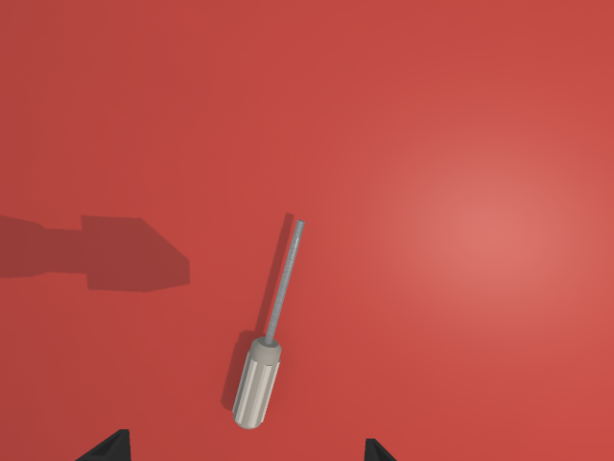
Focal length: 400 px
**Question:** Depth of the screwdriver at (264, 356) from the viewer?
A) 84 millimeters
B) 144 millimeters
C) 247 millimeters
**Answer:** C

**Question:** Depth of the surface at (431, 381) from the viewer?
A) 551 millimeters
B) 276 millimeters
C) 1101 millimeters
D) 2199 millimeters
**Answer:** B

**Question:** Depth of the surface at (538, 389) from the viewer?
A) 279 millimeters
B) 1273 millimeters
C) 596 millimeters
**Answer:** A

**Question:** Depth of the surface at (11, 295) from the viewer?
A) 81 millimeters
B) 455 millimeters
C) 256 millimeters
D) 144 millimeters
**Answer:** C

**Question:** Depth of the surface at (218, 87) from the viewer?
A) 233 millimeters
B) 165 millimeters
**Answer:** A

**Question:** Depth of the surface at (459, 398) from the viewer?
A) 279 millimeters
B) 134 millimeters
**Answer:** A

**Question:** What is the distance between the screwdriver at (264, 356) and the surface at (538, 389), measured point to point?
A) 186 millimeters
B) 317 millimeters
C) 64 millimeters
D) 109 millimeters
**Answer:** A

**Question:** what is distance of the surface at (481, 192) to the camera
A) 117 millimeters
B) 250 millimeters
**Answer:** B

